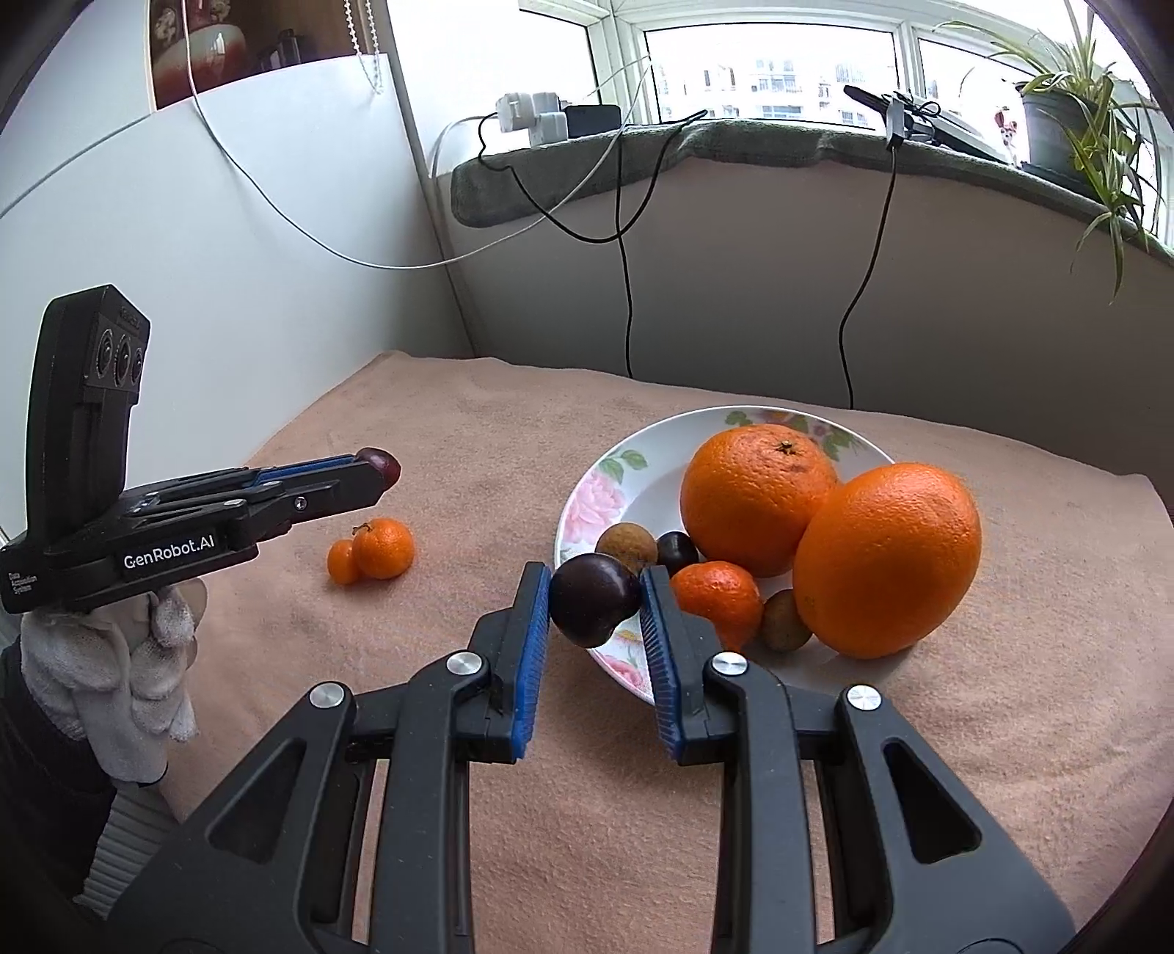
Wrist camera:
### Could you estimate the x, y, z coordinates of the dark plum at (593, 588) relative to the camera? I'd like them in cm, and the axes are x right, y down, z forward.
(0.1, 3.2, 11.4)

